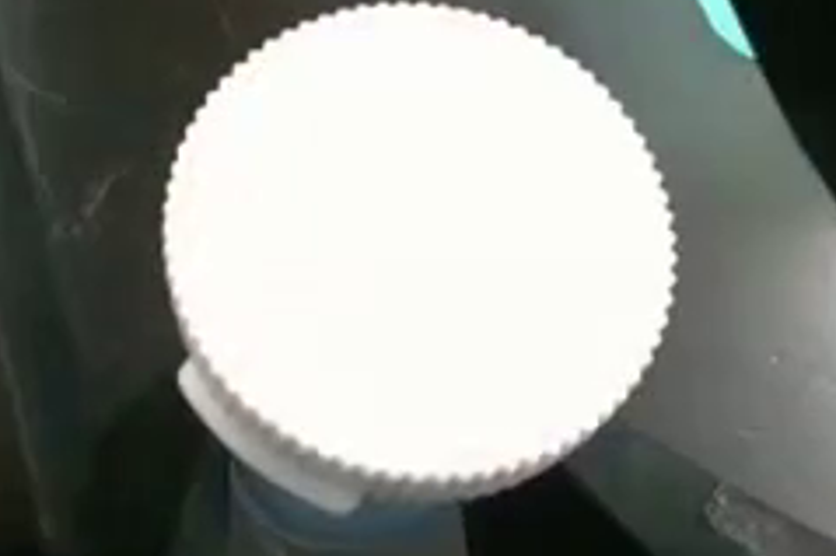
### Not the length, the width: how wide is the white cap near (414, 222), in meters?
0.025 meters

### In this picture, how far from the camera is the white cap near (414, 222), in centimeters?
5.7 centimeters

